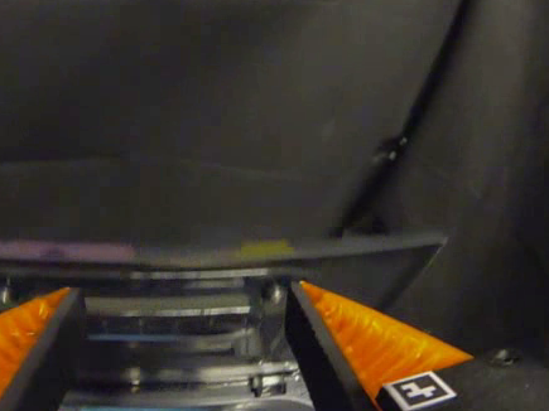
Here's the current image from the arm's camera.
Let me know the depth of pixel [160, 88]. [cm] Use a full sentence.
The distance from the camera to pixel [160, 88] is 58.9 centimeters.
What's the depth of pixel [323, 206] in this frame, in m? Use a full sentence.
In this image, the depth of pixel [323, 206] is roughly 0.991 meters.
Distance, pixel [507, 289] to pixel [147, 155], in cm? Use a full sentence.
Pixel [507, 289] and pixel [147, 155] are 76.7 centimeters apart.
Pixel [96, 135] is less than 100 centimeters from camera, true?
yes
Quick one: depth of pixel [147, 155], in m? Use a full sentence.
The z-distance from the camera to pixel [147, 155] is 0.693 meters.
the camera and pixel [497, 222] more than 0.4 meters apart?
yes
